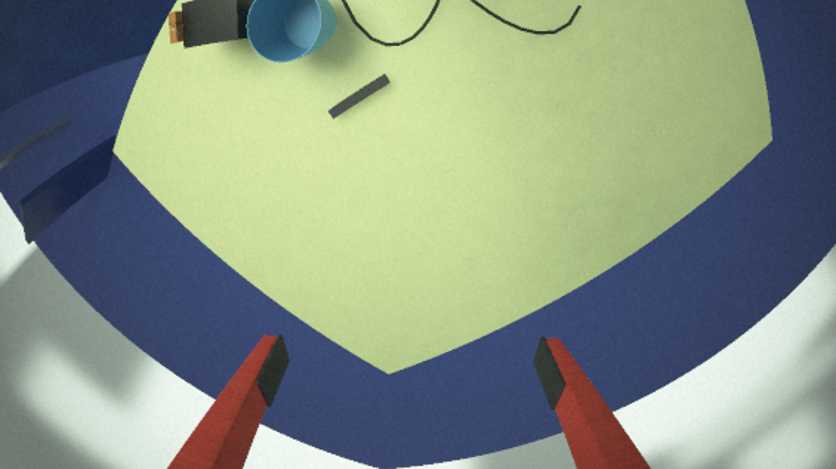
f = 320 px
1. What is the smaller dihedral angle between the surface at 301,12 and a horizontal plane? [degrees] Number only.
0
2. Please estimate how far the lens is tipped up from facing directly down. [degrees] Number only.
37
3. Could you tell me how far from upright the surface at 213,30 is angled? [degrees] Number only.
90
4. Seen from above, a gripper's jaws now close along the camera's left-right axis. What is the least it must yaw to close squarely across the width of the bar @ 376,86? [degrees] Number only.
57
